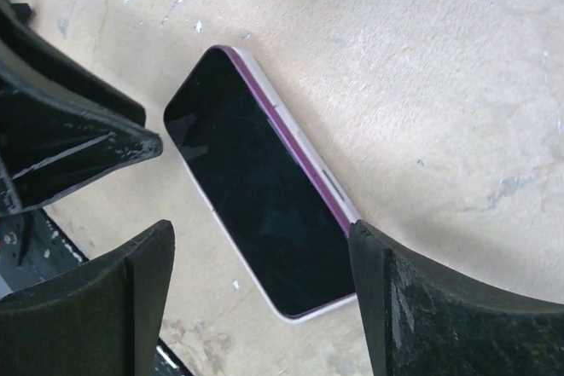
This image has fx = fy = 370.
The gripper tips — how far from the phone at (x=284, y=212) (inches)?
About 1.8 inches.
